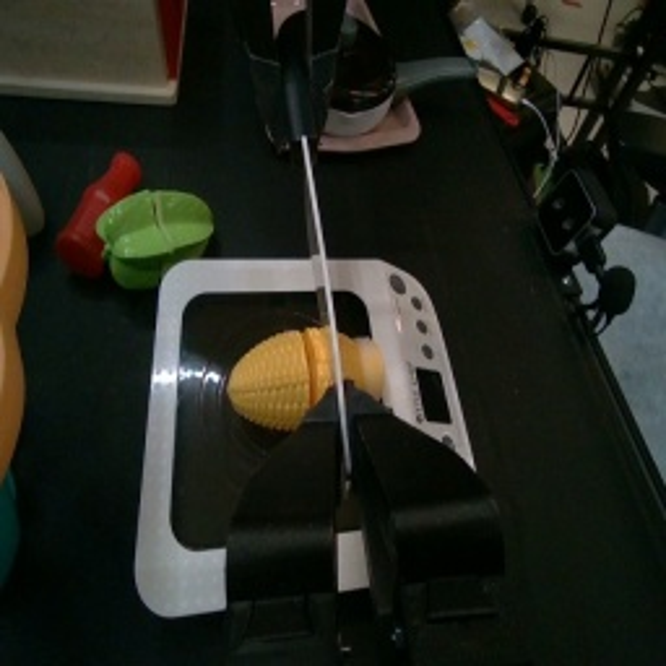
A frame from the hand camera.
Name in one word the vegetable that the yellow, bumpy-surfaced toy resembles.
Corn
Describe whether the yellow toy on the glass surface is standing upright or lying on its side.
The yellow toy is lying on its side.
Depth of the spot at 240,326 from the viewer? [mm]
225 mm.
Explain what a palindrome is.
A palindrome is a word or phrase that reads the same forwards and backwards, such as "level".
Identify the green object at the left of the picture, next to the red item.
It looks like a green toy fruit or vegetable with ridged sides.
